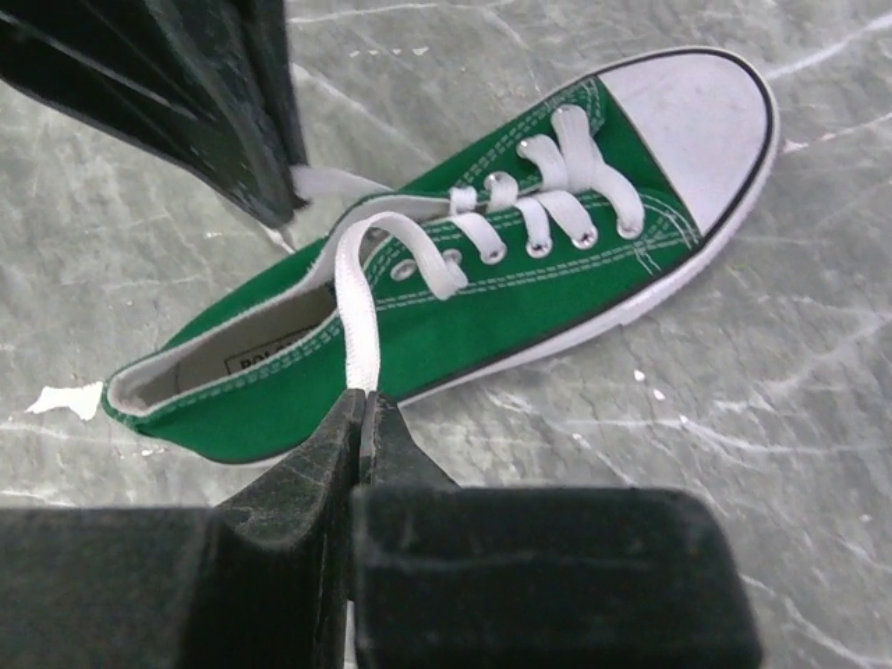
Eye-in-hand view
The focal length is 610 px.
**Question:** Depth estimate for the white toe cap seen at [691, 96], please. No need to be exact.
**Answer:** 22 centimeters

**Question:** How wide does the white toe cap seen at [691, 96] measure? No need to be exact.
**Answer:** 5 centimeters

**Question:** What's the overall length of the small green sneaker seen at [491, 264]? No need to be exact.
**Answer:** 24 centimeters

